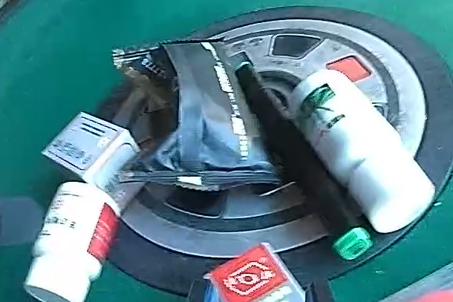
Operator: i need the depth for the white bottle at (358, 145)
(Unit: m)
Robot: 0.189
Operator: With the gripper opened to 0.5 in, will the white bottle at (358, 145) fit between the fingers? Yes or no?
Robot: no
